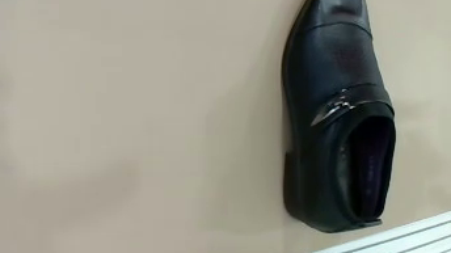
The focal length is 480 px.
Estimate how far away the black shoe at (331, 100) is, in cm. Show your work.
Actual size: about 10.1 cm
Endpoints: (286, 101), (390, 100)
Size in the image = sqrt((390 - 286)^2 + (101 - 100)^2) = 104 px
Depth = focal length * actual size / size in the image = 480 * 10.1 / 104 = 46.6 cm
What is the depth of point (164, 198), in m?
0.417
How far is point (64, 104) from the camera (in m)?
0.356
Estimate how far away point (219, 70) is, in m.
0.437
